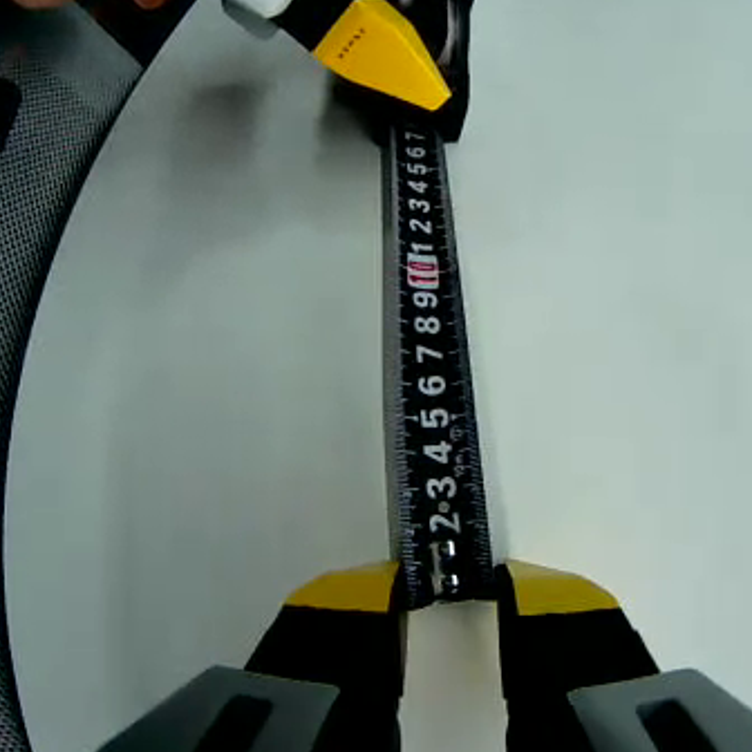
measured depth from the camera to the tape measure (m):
0.123
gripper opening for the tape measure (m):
0.025
